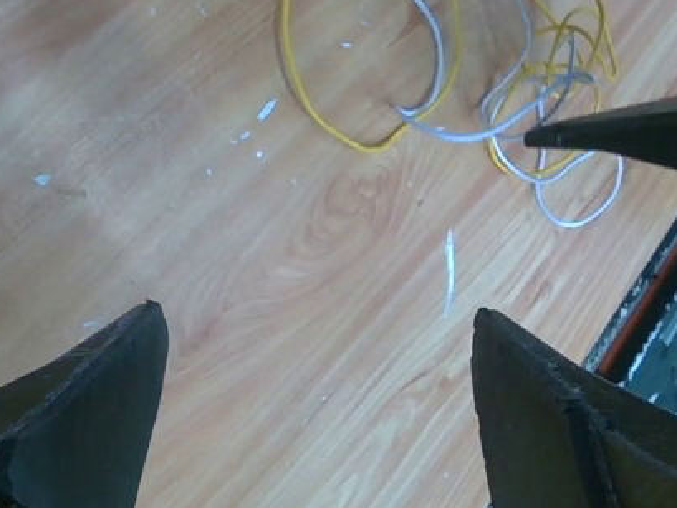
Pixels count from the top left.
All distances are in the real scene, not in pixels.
(1) Between the spot at (133, 144) and the spot at (432, 353), what's the distance? Don't use digits.
Solution: six inches
(2) In terms of distance from the camera, by what margin does the spot at (432, 353) exceed the spot at (133, 144)? Don't use digits.
Solution: four inches
(3) For this image, determine the depth of the spot at (452, 440). Don't use digits.
Solution: twelve inches
(4) Between the spot at (489, 272) and the spot at (63, 374), what's the distance? Don't use digits.
Solution: nine inches
(5) Is the spot at (292, 23) at a shallower depth than the spot at (489, 272)?
Solution: yes
(6) Taking depth into account, what's the distance between the spot at (121, 53) and the spot at (292, 23)? Don't use digits.
Solution: two inches
